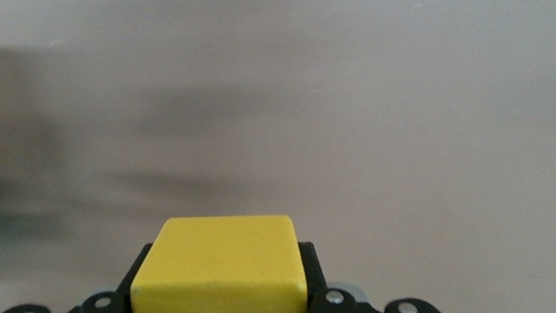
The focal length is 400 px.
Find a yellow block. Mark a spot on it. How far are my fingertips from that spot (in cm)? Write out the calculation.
Where the fingertips would meet: pixel (228, 260), depth ≈ 16.4 cm
Yellow block: pixel (219, 288), depth ≈ 10.6 cm
Ahead = object depth - fingertip depth = 10.6 - 16.4 = -5.8 cm
Right of the fingertips ≈ 0.1 cm
Down from the fingertips ≈ -1.3 cm
Distance = √(ahead² + right² + down²) = √((-5.8)² + 0.1² + (-1.3)²) = 5.9 cm
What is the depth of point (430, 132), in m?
0.445
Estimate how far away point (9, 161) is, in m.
0.542
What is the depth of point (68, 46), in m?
0.464
